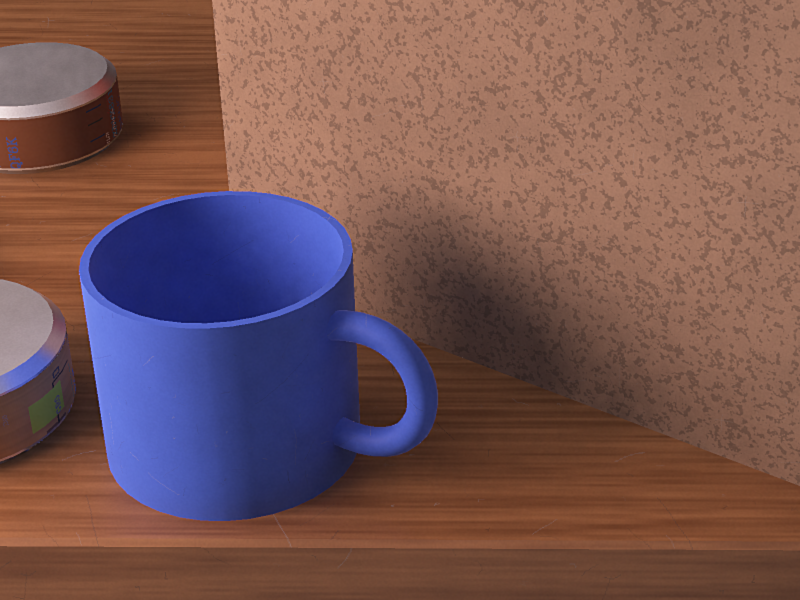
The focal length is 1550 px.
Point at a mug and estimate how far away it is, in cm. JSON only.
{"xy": [243, 380], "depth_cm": 48.8}
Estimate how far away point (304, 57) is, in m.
0.57
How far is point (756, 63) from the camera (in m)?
0.46
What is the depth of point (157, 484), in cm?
51.5
